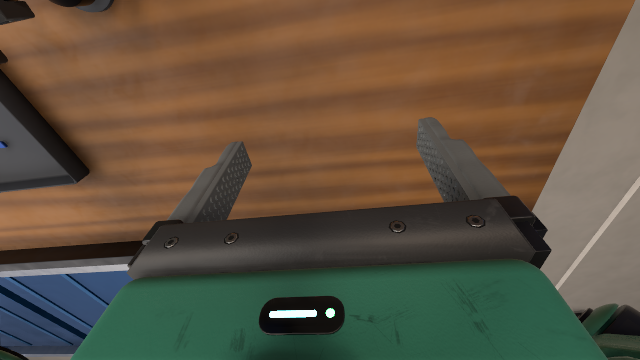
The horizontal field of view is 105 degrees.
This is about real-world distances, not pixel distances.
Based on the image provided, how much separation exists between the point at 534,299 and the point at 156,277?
0.303 feet

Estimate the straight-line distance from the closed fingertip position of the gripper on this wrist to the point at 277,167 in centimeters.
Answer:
23.4

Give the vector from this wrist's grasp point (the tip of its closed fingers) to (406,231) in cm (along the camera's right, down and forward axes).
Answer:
(1.8, 3.8, -9.4)

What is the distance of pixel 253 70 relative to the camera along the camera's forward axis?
300 millimetres

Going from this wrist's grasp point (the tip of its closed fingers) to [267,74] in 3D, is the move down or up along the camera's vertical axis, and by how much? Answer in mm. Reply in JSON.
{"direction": "up", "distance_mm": 104}

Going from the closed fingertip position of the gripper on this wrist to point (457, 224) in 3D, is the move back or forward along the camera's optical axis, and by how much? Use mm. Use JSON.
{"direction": "back", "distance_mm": 95}

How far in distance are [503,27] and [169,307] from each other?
36.0cm

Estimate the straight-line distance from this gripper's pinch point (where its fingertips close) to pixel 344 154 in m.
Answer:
0.206

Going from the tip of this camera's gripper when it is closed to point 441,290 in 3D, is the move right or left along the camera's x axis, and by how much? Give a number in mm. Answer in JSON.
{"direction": "right", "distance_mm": 21}

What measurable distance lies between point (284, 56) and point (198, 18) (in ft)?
0.320

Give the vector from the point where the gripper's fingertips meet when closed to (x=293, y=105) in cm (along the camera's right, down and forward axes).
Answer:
(-4.0, -7.3, 16.1)

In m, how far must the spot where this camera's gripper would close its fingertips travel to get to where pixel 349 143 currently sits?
0.197

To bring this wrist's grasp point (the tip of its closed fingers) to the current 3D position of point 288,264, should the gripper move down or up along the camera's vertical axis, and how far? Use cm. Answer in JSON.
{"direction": "down", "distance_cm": 4.6}

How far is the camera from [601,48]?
26.9cm

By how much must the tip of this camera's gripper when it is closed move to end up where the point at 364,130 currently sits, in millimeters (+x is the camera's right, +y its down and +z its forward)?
(55, -44, 178)

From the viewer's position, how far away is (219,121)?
343 mm

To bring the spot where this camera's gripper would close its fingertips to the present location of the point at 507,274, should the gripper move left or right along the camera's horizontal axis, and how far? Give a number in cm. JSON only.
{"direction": "right", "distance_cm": 3.6}

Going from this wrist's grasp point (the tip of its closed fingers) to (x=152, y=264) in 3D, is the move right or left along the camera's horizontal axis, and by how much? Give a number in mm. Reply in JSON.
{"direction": "left", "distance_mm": 56}

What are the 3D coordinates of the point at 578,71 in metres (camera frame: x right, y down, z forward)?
(0.294, -0.123, 0.284)

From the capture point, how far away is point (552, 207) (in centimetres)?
158.2
